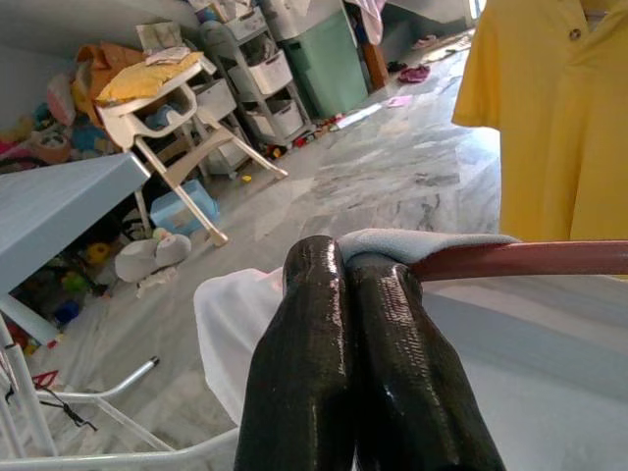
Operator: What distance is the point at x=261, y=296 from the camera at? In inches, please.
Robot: The point at x=261, y=296 sits about 5.0 inches away.
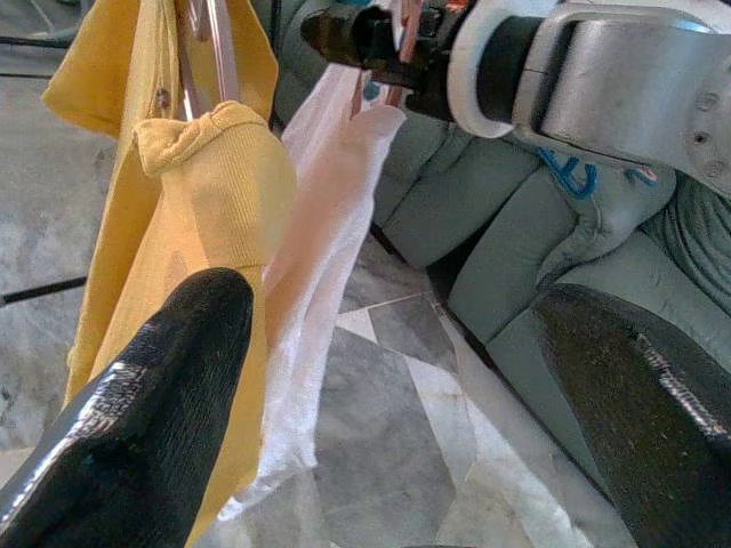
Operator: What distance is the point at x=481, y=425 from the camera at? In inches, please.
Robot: The point at x=481, y=425 sits about 43.9 inches away.
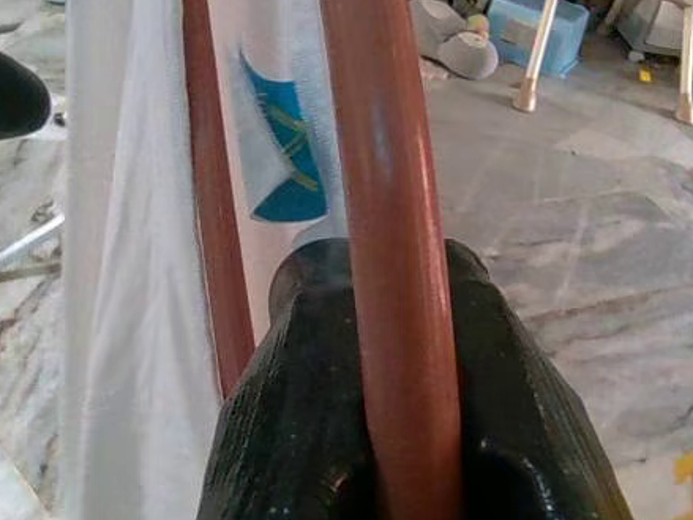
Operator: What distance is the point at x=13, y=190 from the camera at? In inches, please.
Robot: The point at x=13, y=190 sits about 49.4 inches away.
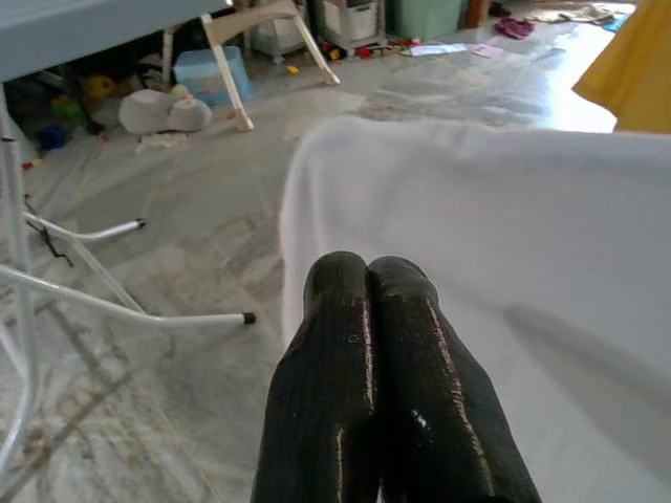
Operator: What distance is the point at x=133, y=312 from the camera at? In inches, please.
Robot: The point at x=133, y=312 sits about 34.2 inches away.
